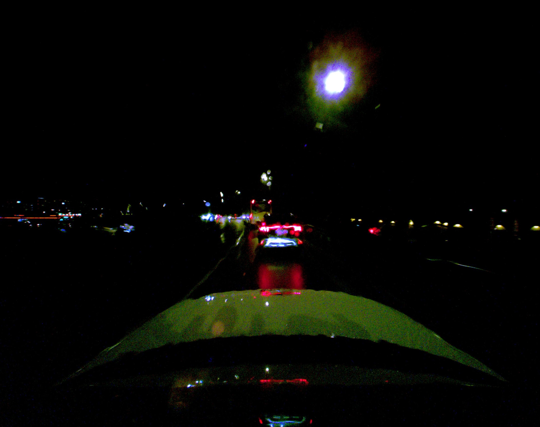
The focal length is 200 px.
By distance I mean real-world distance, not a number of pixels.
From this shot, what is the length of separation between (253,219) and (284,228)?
1519 cm

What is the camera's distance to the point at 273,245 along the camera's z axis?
696 cm

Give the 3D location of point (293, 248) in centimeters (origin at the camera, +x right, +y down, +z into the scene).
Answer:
(68, 122, 701)

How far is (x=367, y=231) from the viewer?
944 centimetres

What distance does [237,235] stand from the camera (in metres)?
14.4

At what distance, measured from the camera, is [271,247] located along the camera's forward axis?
6.96m

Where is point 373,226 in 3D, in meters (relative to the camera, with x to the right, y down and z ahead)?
(4.47, 0.62, 9.11)

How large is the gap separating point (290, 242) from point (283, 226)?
59 centimetres

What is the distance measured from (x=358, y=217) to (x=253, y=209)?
45.1ft

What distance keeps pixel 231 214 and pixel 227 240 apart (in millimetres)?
46732

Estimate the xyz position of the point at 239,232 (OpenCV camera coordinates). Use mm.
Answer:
(-2930, 1703, 17306)

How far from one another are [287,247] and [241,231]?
11510mm

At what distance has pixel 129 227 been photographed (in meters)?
13.4

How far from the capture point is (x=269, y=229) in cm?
700

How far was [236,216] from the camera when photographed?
5817 centimetres

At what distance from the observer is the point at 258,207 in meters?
22.1

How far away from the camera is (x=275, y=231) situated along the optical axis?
7.00m

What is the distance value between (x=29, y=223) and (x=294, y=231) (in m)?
9.81

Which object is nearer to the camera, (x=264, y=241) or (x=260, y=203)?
(x=264, y=241)
